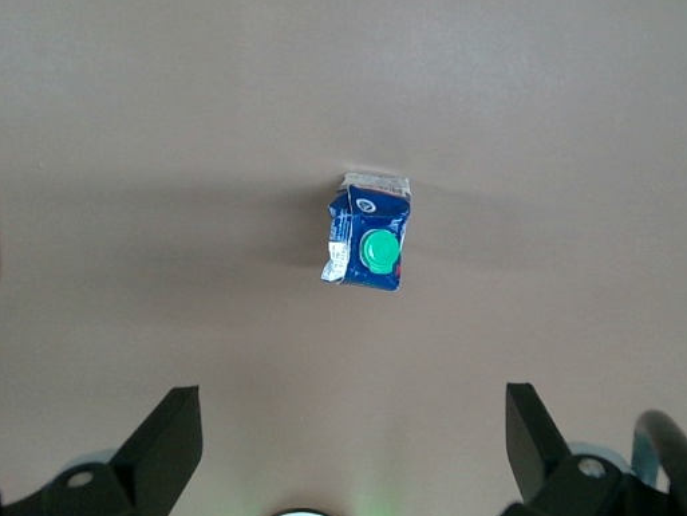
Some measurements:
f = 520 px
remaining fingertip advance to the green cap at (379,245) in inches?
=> 10.1 inches
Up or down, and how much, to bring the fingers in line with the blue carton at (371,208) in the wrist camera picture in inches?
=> up by 1.0 inches
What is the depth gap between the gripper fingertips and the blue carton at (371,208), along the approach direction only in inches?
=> 10.9 inches
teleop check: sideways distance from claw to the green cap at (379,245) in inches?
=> right by 0.3 inches
